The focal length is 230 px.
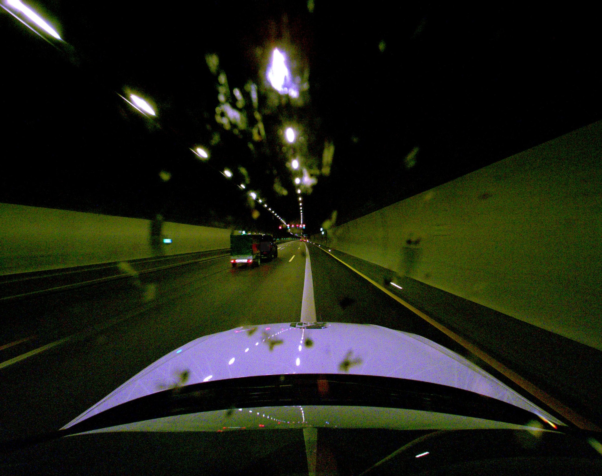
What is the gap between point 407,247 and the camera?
919 cm

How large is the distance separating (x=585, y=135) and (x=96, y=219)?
19391mm

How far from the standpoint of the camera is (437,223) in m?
6.99

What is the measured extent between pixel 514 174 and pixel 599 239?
1.62 metres

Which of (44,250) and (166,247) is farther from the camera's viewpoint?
(166,247)

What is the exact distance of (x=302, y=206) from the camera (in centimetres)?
4099

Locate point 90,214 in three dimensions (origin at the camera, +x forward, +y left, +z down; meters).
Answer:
(13.07, 12.46, -1.28)

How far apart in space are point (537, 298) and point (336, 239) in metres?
27.5

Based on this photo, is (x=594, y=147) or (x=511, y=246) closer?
(x=594, y=147)

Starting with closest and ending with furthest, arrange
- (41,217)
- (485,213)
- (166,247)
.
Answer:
(485,213), (41,217), (166,247)

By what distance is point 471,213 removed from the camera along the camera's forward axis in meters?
5.50

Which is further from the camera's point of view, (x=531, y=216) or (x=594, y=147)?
(x=531, y=216)

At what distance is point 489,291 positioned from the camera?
15.8ft

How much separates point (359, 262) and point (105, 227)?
16.1 m

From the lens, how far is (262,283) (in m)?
7.72

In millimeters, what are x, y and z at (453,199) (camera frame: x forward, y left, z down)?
(6034, -3975, -968)

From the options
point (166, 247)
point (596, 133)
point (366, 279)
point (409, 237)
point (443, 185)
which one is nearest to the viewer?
point (596, 133)

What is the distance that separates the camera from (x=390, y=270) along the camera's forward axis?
10.3 metres

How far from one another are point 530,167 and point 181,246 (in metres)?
24.8

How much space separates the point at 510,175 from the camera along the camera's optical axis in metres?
4.29

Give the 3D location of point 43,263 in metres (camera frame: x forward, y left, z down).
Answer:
(10.70, 12.43, 1.25)

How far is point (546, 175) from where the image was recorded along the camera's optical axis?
145 inches

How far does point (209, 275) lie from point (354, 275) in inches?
239
